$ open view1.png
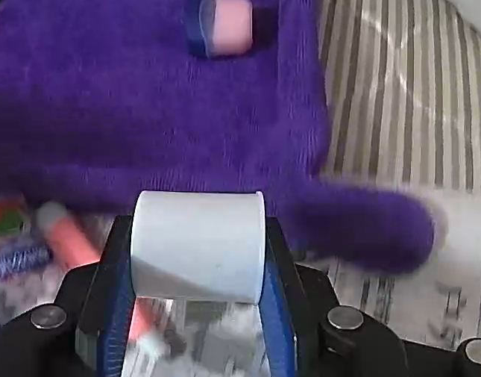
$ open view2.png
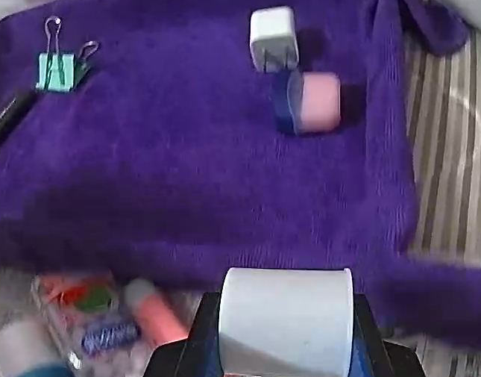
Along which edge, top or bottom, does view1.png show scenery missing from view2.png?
bottom

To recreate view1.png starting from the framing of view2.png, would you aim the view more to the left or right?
right

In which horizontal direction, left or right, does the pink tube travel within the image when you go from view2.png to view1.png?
left

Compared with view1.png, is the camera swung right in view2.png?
no

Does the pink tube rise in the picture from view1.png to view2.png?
no

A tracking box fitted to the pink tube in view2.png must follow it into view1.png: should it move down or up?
up

